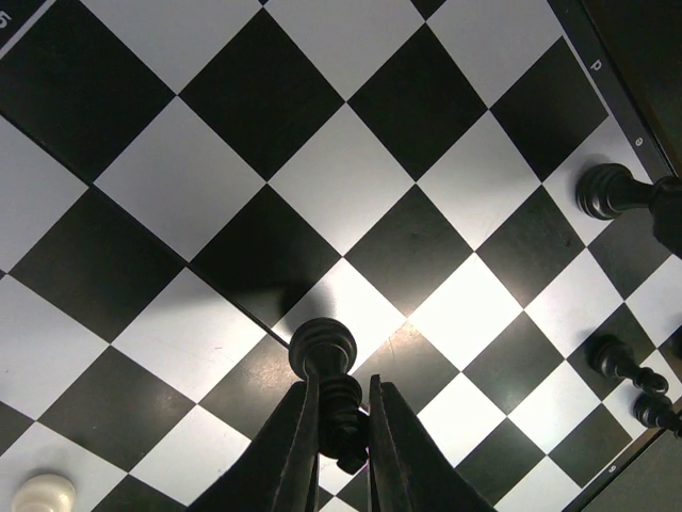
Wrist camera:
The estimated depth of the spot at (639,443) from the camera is 7in.
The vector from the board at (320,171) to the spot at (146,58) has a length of 2in.
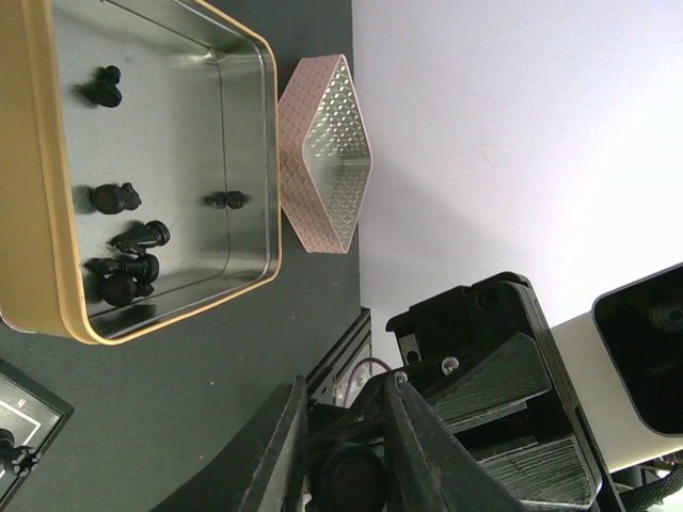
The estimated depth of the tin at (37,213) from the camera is 7in.
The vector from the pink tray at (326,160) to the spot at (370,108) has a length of 7in.
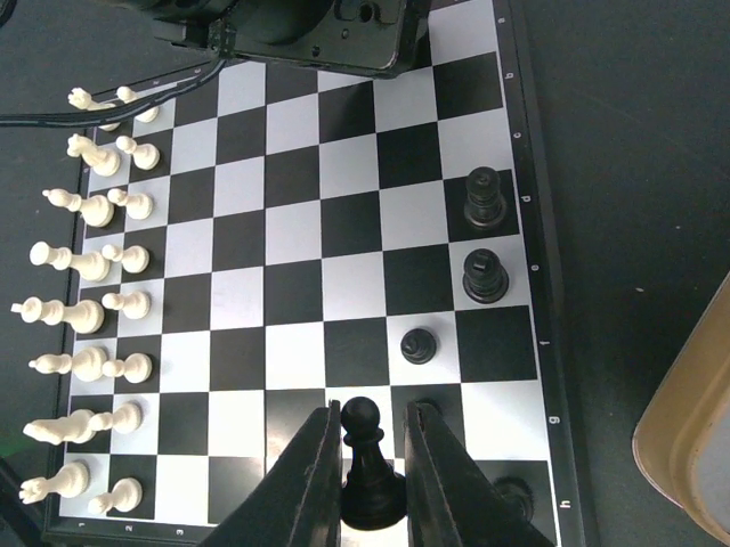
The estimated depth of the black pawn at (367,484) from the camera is 4in.
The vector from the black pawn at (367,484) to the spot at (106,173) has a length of 10in.
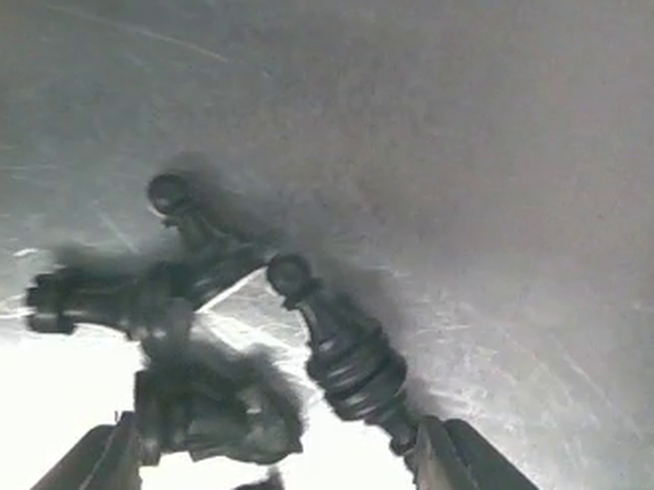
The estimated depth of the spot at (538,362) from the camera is 6in.
